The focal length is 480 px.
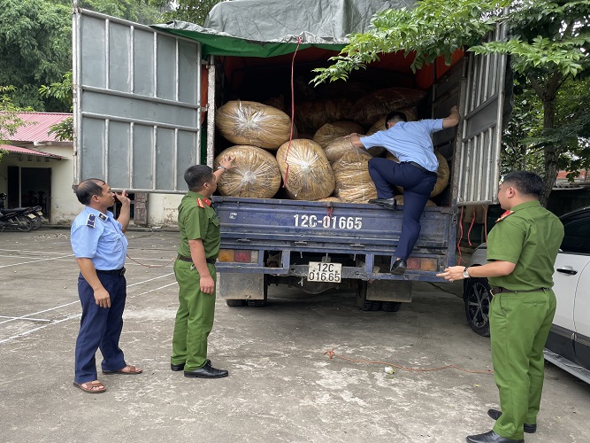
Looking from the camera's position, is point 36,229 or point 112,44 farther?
point 36,229

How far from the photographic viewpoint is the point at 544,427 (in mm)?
2982

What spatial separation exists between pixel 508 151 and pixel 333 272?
748 cm

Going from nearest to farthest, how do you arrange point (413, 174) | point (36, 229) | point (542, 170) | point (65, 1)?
point (413, 174), point (542, 170), point (36, 229), point (65, 1)

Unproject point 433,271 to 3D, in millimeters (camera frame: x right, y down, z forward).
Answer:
(1228, 442, 4257)

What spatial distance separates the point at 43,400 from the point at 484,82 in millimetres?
4189

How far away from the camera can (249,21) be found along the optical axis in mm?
4399

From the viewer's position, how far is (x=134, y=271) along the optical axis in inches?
332

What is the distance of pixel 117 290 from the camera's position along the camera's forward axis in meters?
3.38

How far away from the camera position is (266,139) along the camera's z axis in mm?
4710

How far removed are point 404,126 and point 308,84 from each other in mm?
2161

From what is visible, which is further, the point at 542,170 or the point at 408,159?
the point at 542,170

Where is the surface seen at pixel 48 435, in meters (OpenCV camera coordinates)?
(-1.36, 1.18, 2.67)

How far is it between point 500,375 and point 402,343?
191 cm

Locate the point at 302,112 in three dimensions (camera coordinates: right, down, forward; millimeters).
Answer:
(88, -1336, 5953)

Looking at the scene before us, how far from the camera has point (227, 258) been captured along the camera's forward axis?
4291 millimetres

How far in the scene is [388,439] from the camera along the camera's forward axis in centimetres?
274

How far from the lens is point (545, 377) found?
12.7 ft

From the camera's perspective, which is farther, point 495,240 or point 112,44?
point 112,44

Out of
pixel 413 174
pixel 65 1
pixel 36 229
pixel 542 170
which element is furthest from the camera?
pixel 65 1

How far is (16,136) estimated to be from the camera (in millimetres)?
16912

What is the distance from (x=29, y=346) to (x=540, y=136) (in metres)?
6.23

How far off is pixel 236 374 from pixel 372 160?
2.17m
